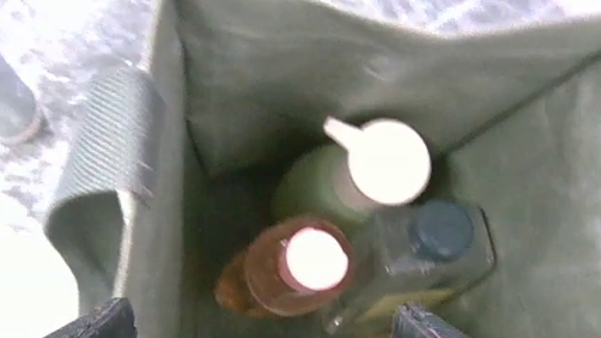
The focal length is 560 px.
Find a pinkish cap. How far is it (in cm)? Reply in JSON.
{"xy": [317, 261], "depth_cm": 27.5}
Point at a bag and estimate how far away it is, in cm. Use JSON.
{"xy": [522, 110], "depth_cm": 30.1}
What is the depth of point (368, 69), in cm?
24.9
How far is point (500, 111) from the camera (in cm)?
30.7
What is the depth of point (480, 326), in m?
0.366
